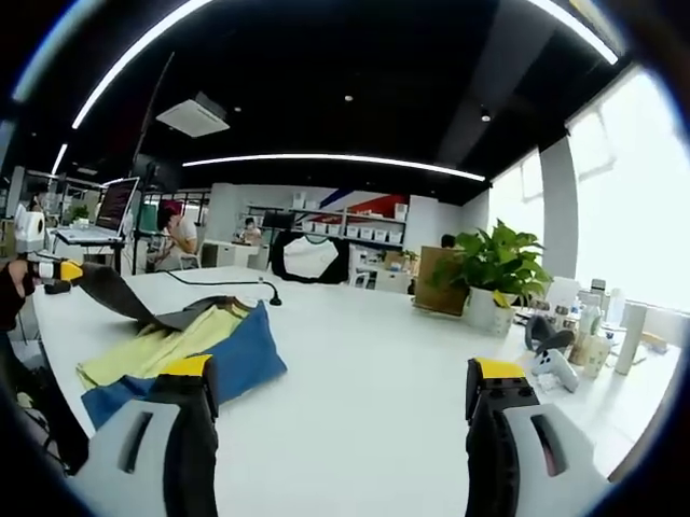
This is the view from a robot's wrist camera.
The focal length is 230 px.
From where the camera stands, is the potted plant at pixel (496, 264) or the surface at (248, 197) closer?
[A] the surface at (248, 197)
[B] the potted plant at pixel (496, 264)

[B]

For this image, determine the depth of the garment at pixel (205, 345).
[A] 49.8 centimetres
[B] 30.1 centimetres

[B]

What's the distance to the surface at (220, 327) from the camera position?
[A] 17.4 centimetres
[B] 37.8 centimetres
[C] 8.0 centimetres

[B]

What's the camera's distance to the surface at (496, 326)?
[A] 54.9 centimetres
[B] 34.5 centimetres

[A]

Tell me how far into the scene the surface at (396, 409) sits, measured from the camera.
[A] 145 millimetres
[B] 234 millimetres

[B]

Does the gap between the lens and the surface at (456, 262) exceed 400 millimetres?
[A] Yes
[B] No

[A]

